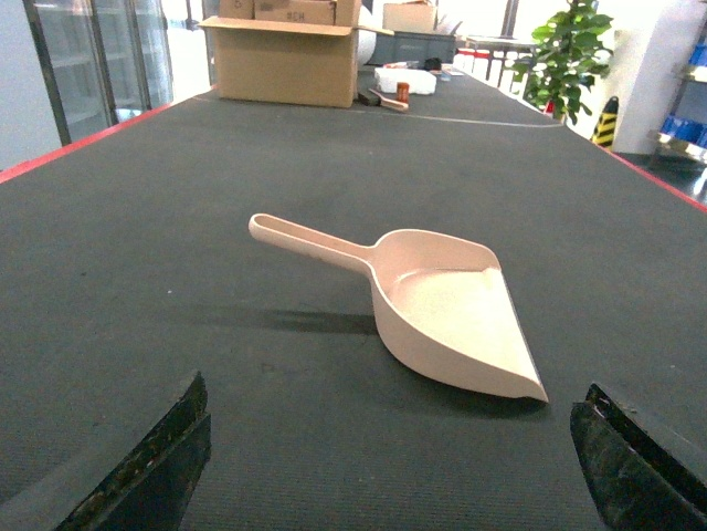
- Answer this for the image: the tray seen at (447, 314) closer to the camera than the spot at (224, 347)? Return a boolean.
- False
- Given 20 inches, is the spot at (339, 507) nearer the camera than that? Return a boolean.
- True
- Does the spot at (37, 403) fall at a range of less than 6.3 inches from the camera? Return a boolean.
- False
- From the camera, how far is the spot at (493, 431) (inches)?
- 13.7 inches.
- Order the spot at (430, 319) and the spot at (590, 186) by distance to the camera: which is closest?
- The spot at (430, 319).
